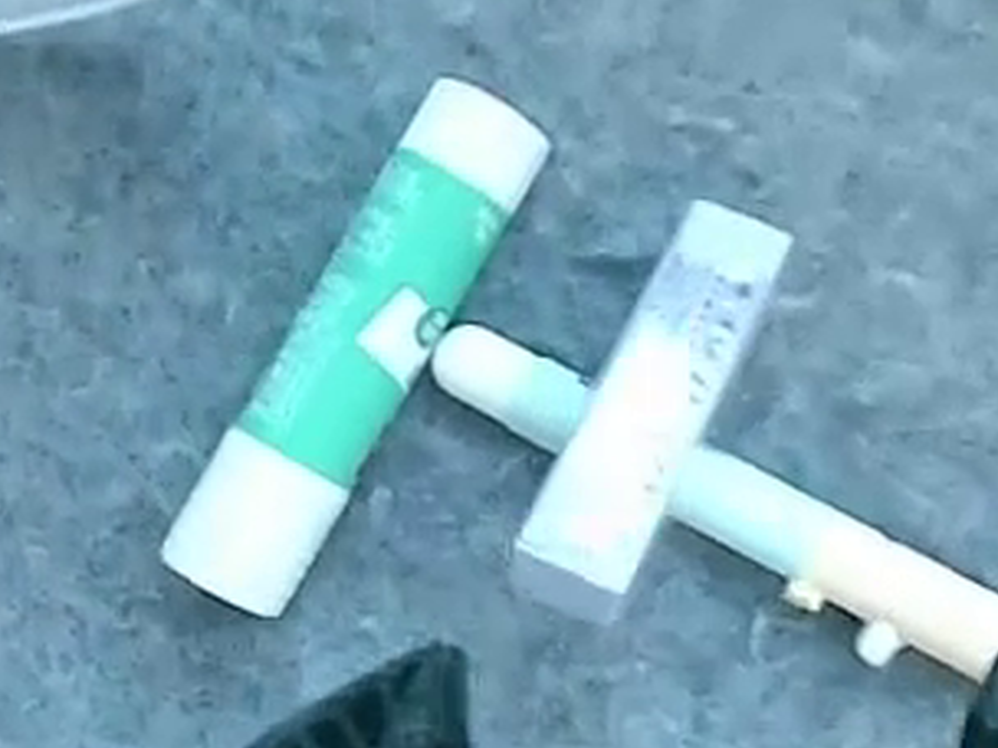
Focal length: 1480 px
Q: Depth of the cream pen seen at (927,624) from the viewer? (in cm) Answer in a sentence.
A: The cream pen seen at (927,624) sits 20.3 cm from the camera.
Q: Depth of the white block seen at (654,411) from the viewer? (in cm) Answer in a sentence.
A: The white block seen at (654,411) sits 19.1 cm from the camera.
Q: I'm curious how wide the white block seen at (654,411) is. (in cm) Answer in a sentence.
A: The real width of the white block seen at (654,411) is roughly 1.5 cm.
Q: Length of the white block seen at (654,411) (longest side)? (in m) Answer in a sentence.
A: Based on the photo, the length of the white block seen at (654,411) is estimated at 0.061 m.
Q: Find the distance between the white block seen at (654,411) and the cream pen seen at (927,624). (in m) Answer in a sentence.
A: The 3D distance between the white block seen at (654,411) and the cream pen seen at (927,624) comes to 0.049 m.
